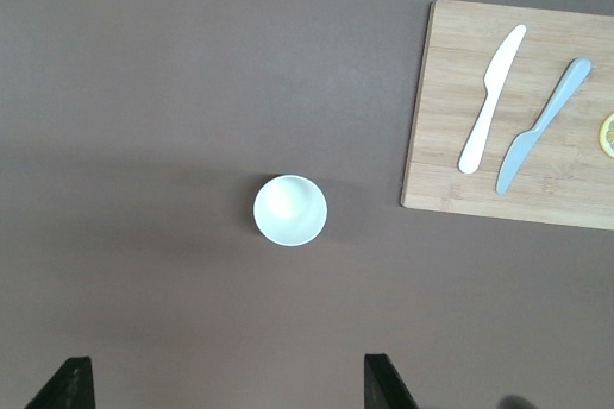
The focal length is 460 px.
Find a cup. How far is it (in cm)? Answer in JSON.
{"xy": [292, 205], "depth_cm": 55.0}
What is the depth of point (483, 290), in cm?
57.9
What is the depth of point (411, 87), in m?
0.541
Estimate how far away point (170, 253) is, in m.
0.582
